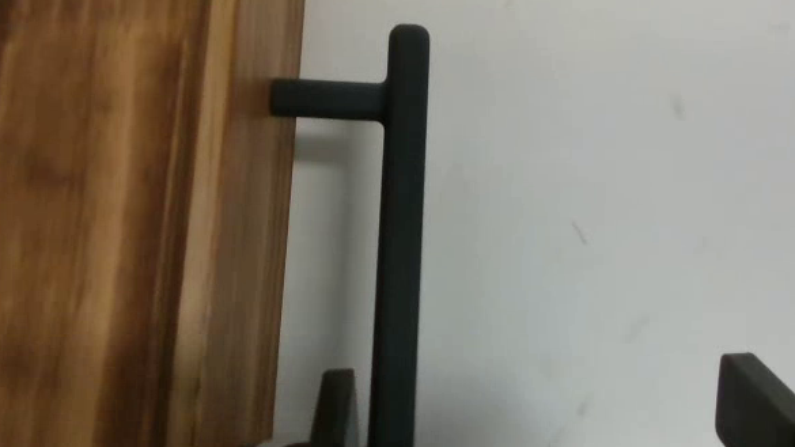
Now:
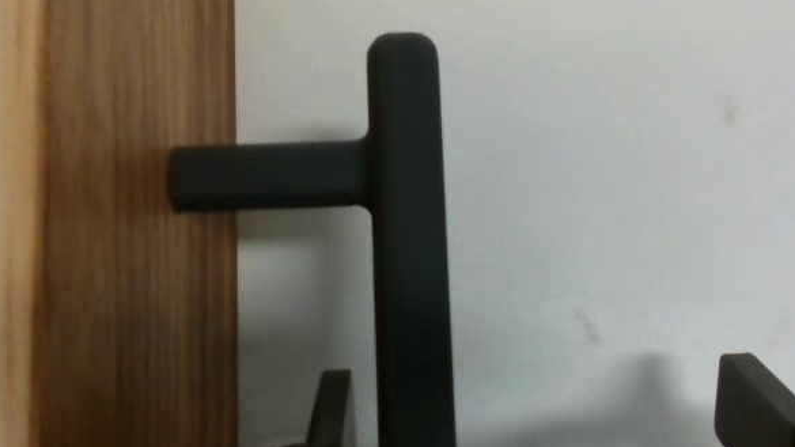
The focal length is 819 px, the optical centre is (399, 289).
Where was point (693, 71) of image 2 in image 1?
[663, 82]
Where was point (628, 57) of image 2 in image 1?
[622, 70]
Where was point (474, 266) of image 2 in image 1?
[515, 190]
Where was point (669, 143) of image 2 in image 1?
[644, 125]
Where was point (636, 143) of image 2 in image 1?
[623, 123]
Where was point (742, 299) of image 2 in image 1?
[681, 223]
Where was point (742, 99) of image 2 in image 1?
[691, 102]
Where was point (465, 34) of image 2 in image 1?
[520, 46]
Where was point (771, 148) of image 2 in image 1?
[707, 133]
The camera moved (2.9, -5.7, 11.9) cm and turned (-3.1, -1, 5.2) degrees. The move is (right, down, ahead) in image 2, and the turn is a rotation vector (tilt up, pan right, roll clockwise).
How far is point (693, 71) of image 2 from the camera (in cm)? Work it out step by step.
In image 1: (663, 82)
Lens distortion: small
Corrected for the turn = (663, 82) rotated by (3.1, 1, -5.2) degrees = (661, 8)
Shift in y = 8 - 71 = -63 px
Pixels from centre = 8 - 289 = -281 px
Depth = (focal length * move down - pixels from centre * move ahead) / shift = (819 * (-5.7) - (-281) * 11.9) / (-63) = (-4668.3 - (-3343.9)) / (-63) = -1324.4 / (-63) = 21.0 cm
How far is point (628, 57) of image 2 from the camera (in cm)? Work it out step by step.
In image 1: (622, 70)
Lens distortion: small
Corrected for the turn = (622, 70) rotated by (3.1, 1, -5.2) degrees = (618, 0)
Shift in y = 0 - 57 = -57 px
Pixels from centre = 0 - 289 = -289 px
Depth = (focal length * move down - pixels from centre * move ahead) / shift = (819 * (-5.7) - (-289) * 11.9) / (-57) = (-4668.3 - (-3439.1)) / (-57) = -1229.2 / (-57) = 21.6 cm
